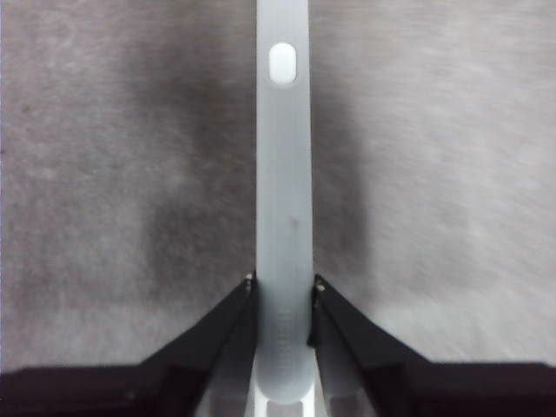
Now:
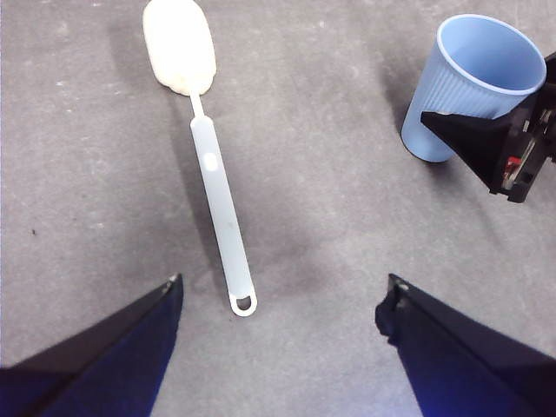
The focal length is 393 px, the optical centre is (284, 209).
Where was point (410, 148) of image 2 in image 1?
out of view
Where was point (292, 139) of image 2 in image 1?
[434, 71]
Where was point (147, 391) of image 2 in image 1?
on the gripper
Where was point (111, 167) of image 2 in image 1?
[92, 59]
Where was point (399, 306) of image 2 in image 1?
on the gripper
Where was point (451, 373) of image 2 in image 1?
on the gripper
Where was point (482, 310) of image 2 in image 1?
out of view
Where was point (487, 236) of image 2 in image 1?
out of view
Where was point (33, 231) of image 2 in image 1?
out of view
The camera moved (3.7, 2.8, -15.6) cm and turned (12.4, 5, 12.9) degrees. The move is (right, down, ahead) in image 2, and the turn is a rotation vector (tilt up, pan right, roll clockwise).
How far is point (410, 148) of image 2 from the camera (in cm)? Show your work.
Same point in image 1: out of view, so can't triangulate
Depth by eye: about 37.8 cm
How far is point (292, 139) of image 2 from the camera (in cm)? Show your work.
Same point in image 1: (434, 71)
Lens distortion: small
Corrected for the turn = (434, 71) rotated by (-12.4, -5, -12.9) degrees = (367, 139)
Parallax in x = 367 - 292 = 75 px
Pixels from centre = 367 - 284 = 83 px
Depth = (focal length * move right - pixels from centre * move ahead) / parallax = (393 * 3.7 - 83 * (-15.6)) / 75 = (1454.1 - (-1294.8)) / 75 = 2748.9 / 75 = 36.7 cm
